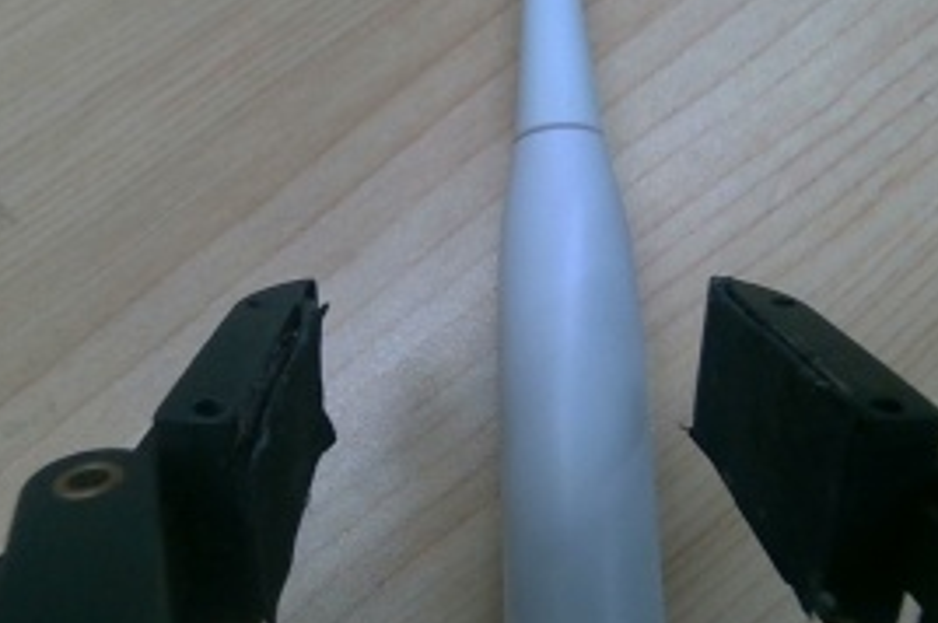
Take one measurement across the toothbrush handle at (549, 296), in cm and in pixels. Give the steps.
Real size ~ 2.2 cm
Edges: (501, 300), (633, 291)
Size in the image = sqrt((633 - 501)**2 + (300 - 291)**2) = 132 px
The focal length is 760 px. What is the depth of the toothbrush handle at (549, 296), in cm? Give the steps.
Depth = focal length * real size / size in the image = 760 * 2.2 / 132 = 12.7 cm
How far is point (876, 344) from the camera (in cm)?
13.5
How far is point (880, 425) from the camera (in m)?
0.068
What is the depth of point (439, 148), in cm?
15.3
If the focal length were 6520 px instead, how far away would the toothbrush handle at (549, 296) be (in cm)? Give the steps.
Depth = focal length * real size / size in the image = 6520 * 2.2 / 132 = 108.7 cm
